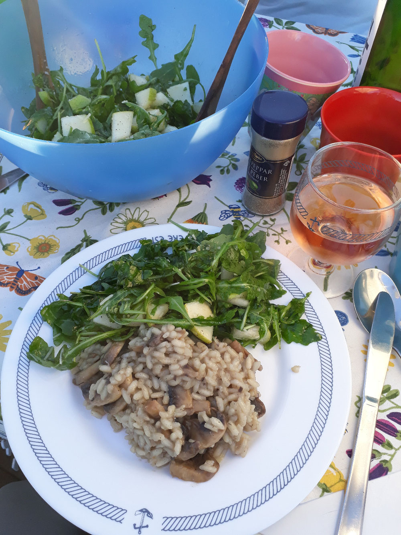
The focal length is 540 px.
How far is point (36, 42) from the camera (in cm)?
50.5
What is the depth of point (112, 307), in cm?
40.7
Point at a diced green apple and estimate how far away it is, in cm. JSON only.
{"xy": [196, 313], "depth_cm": 41.0}
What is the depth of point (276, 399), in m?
0.40
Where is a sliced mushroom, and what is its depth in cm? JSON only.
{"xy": [193, 468], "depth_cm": 36.4}
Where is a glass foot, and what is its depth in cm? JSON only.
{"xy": [325, 274], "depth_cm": 47.4}
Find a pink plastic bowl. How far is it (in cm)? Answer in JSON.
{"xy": [305, 62], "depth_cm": 55.3}
